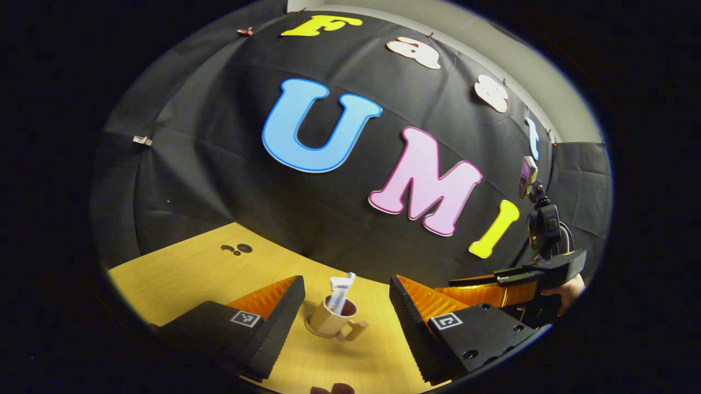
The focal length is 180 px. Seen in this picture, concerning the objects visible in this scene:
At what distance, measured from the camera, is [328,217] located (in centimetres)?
57.1

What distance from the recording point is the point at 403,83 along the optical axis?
462 mm

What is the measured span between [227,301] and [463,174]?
0.813 meters

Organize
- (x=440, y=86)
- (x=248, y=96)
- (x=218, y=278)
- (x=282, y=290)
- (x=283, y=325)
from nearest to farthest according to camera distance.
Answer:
(x=283, y=325) → (x=282, y=290) → (x=218, y=278) → (x=248, y=96) → (x=440, y=86)

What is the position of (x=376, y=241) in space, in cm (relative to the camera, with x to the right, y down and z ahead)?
(9.1, 16.3, 59.4)

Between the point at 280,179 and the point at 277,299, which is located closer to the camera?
the point at 277,299

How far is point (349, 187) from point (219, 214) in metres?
0.538

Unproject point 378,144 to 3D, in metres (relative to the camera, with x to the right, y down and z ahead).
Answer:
(0.084, -0.194, 0.507)

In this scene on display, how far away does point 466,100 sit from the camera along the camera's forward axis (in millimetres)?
480

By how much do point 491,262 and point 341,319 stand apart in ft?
2.673

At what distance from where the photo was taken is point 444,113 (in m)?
0.492

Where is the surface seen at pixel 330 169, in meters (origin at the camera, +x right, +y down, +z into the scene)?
(-0.060, -0.104, 0.514)

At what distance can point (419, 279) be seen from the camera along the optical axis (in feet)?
2.106

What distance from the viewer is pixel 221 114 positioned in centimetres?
43.4

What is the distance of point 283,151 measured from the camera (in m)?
0.490

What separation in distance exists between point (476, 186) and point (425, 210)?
0.243 m

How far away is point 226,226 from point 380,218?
1.942 ft

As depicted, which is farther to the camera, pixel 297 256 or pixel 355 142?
pixel 297 256

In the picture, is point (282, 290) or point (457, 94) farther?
point (457, 94)

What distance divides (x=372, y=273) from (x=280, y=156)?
59.1cm

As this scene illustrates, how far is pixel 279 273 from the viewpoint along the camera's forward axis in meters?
0.464

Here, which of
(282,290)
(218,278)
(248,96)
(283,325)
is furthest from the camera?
(248,96)

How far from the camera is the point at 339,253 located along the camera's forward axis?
621 mm
